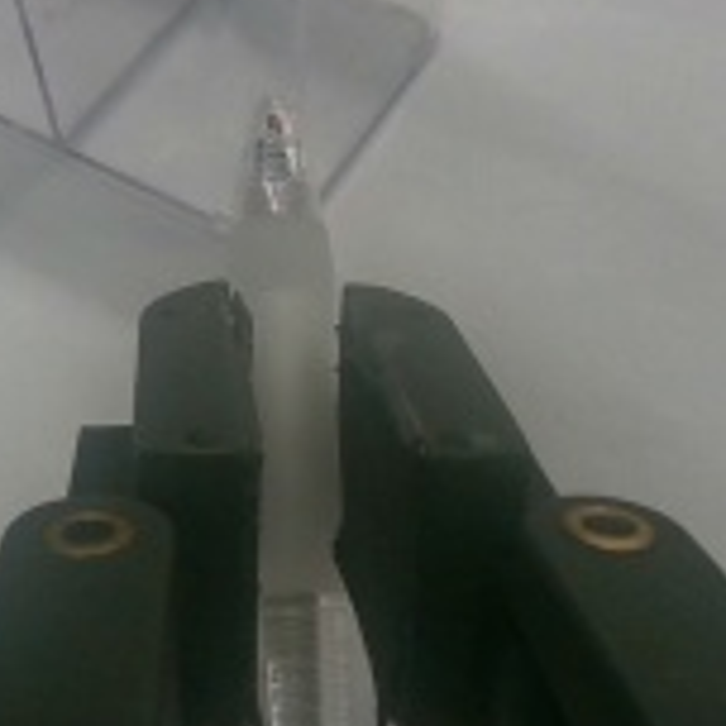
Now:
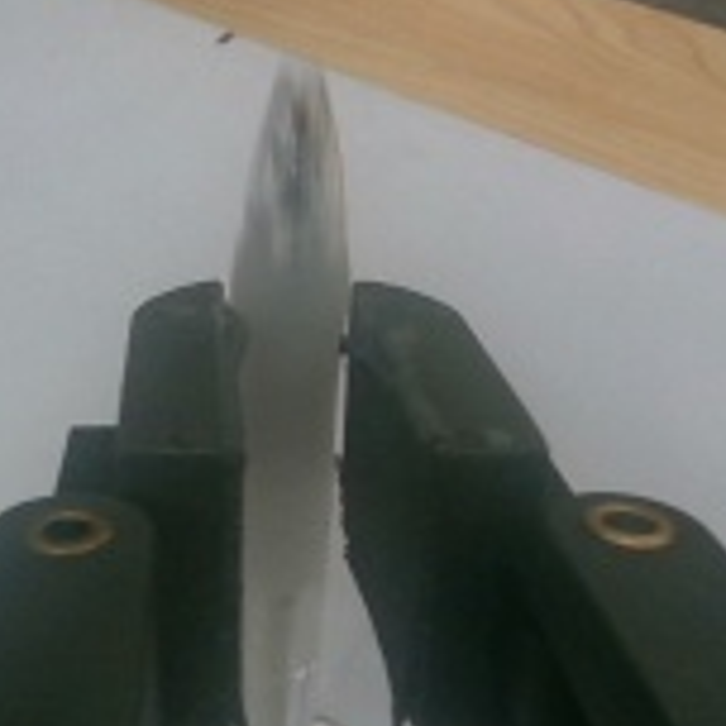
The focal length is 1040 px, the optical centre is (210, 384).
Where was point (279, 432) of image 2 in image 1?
moved
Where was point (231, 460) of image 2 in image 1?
on the gripper
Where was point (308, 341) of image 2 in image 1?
moved
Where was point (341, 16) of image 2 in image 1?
out of view
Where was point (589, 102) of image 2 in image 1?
out of view
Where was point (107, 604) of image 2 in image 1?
on the gripper
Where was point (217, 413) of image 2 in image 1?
on the gripper
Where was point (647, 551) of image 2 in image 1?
on the gripper
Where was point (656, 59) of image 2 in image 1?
out of view
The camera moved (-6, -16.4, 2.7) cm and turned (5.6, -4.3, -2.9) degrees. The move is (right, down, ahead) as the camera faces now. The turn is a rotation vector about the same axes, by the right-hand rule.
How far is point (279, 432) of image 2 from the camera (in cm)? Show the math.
Same point in image 1: it moved, so can't triangulate
Depth: about 10.3 cm
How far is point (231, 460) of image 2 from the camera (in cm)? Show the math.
Same point in image 1: it moves with the camera, so can't triangulate
Depth: about 8.2 cm
